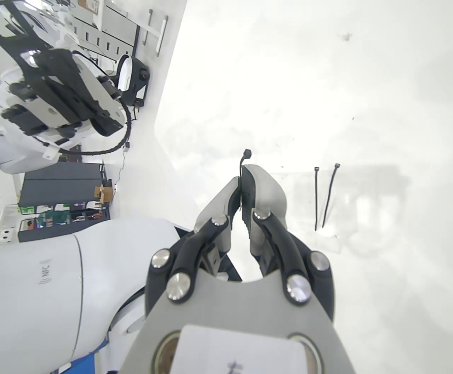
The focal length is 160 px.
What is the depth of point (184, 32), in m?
0.467
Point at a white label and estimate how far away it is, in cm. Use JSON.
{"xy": [234, 350], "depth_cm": 4.5}
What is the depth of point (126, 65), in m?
2.254
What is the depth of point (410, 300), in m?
0.159
